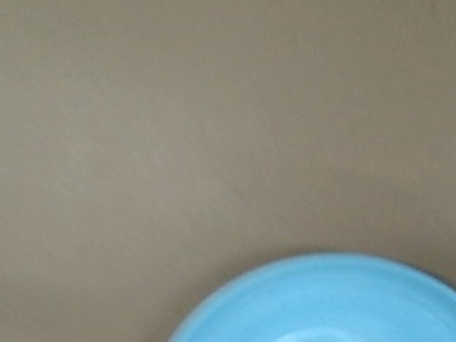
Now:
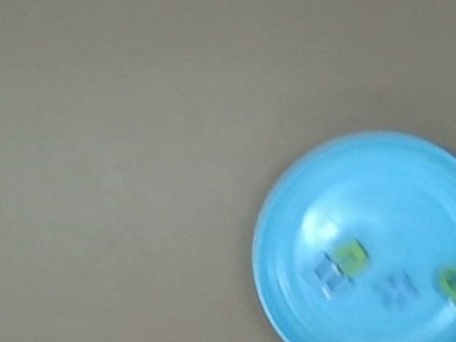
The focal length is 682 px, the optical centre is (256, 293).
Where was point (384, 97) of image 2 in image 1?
[405, 198]
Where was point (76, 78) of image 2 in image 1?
out of view
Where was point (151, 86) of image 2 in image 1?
[49, 88]
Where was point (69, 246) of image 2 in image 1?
out of view
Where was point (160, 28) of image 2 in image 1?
[82, 0]
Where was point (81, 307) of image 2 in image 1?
out of view
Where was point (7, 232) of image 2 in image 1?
out of view
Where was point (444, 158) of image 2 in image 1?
out of view
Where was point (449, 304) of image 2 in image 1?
out of view
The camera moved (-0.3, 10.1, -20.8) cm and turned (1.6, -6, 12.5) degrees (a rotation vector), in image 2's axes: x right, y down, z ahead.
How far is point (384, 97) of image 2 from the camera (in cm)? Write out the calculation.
Match in image 1: (405, 198)
Lens distortion: small
Corrected for the turn = (405, 198) rotated by (-1.6, 6, -12.5) degrees = (458, 176)
Parallax in y = 176 − 97 = 79 px
Pixels from centre = 176 − 293 = -117 px
Depth = (focal length × move down − pixels from centre × move ahead) / parallax = (682 × 10.1 − (-117) × (-20.8)) / 79 = (6888.2 − 2433.6) / 79 = 4454.6 / 79 = 56.4 cm
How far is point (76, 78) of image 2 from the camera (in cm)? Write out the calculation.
Match in image 1: out of view, so can't triangulate
Depth ≈ 59.6 cm
